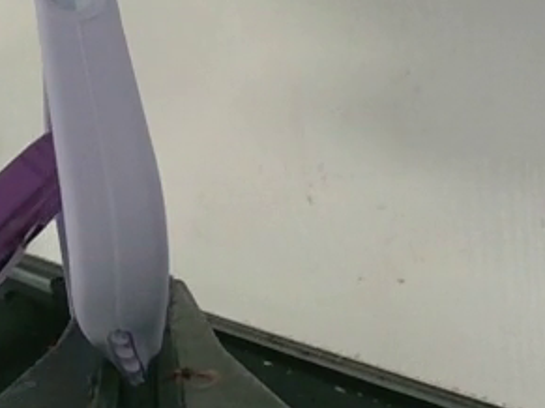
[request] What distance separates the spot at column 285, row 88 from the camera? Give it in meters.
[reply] Roughly 0.322 m
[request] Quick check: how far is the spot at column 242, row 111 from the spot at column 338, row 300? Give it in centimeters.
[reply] Roughly 8.8 cm
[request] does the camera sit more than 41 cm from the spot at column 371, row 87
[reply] Nope
